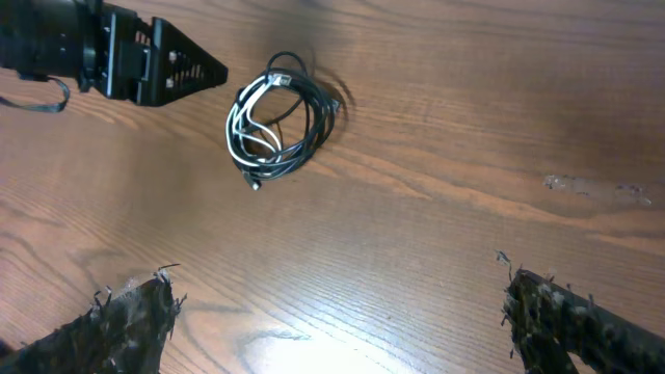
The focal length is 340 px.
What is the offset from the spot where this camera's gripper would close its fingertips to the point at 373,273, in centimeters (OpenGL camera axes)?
(4.8, -6.0, -26.6)

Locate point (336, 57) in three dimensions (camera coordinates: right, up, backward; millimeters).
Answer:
(9, 165, -433)

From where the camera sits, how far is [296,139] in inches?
16.78

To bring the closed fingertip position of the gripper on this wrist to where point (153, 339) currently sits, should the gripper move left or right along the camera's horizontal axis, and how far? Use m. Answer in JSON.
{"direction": "left", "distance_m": 0.046}

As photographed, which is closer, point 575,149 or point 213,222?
point 575,149

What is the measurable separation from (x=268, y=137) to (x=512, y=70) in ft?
0.964

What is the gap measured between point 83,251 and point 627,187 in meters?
0.686

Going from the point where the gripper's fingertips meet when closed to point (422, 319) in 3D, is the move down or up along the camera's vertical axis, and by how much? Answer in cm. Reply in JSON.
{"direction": "down", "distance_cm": 9.9}

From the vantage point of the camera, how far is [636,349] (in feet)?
0.194

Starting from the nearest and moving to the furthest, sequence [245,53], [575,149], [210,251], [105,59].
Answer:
[105,59]
[575,149]
[210,251]
[245,53]

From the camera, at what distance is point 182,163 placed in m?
0.482

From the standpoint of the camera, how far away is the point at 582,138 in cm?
32.2

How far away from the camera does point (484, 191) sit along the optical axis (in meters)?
0.341

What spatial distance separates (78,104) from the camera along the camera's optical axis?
0.590 m

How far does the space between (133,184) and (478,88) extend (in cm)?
49.0

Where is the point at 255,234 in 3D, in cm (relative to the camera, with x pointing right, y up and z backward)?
(-9.2, -6.1, -41.9)

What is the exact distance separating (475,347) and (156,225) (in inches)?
16.71

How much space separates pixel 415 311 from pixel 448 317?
0.032m

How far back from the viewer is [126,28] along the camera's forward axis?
0.790 ft

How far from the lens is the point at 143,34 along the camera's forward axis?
253 mm

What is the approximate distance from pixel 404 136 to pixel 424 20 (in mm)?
148

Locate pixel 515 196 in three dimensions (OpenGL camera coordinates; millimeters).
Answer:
(184, -11, -330)

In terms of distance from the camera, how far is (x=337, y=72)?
0.428 metres

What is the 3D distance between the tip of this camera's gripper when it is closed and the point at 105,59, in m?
0.265

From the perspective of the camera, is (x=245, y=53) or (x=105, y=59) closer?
(x=105, y=59)

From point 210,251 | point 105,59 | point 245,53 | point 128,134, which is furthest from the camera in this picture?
point 128,134

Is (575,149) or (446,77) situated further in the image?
(446,77)
